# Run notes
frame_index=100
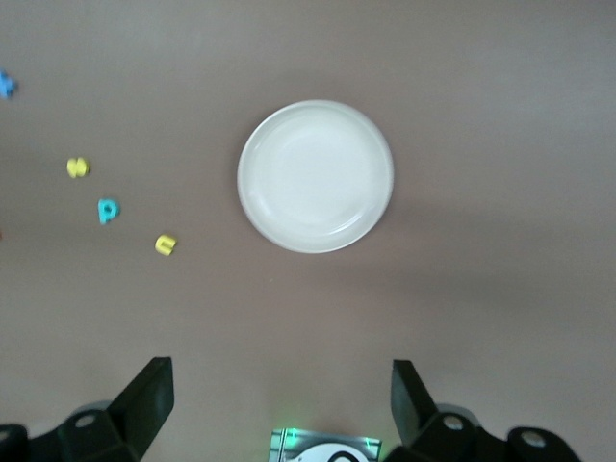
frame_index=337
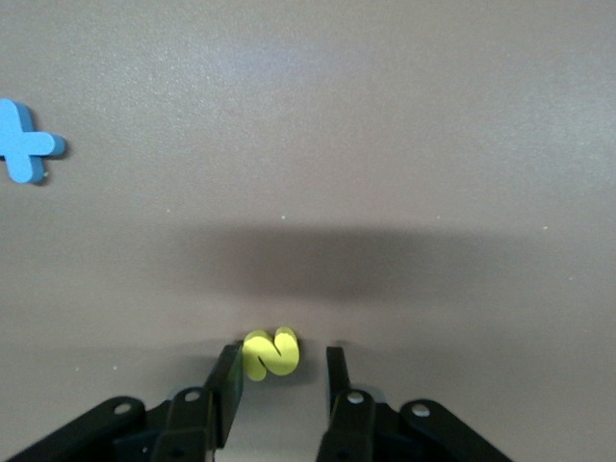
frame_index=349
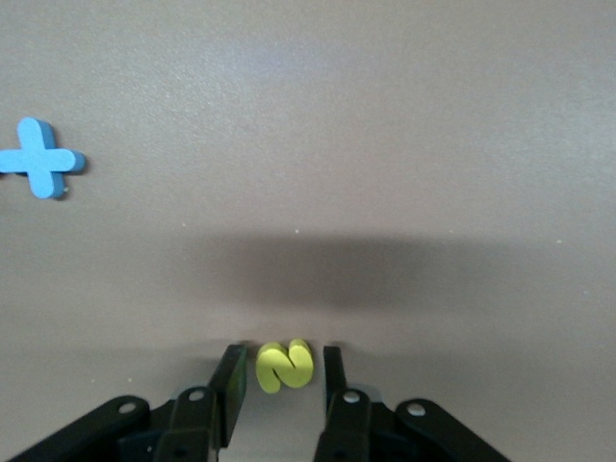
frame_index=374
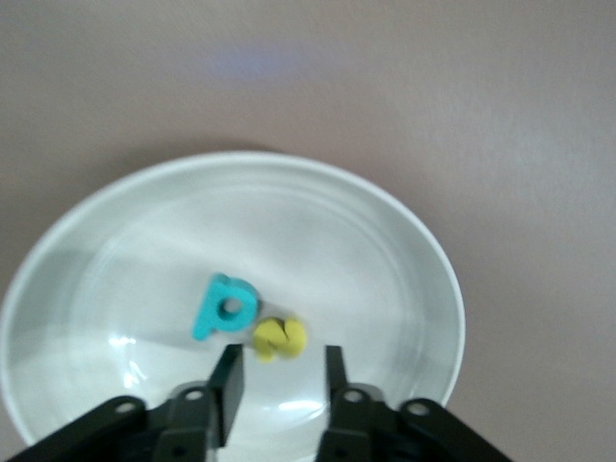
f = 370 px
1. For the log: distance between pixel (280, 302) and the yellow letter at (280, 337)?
17 millimeters
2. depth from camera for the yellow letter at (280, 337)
181 millimeters
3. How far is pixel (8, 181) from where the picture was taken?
147 millimeters
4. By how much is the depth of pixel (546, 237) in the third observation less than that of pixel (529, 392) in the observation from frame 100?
460 millimeters
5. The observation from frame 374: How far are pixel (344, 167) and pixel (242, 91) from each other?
53 millimeters
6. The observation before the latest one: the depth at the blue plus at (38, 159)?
142 millimeters
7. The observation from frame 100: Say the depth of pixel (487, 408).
638 millimeters
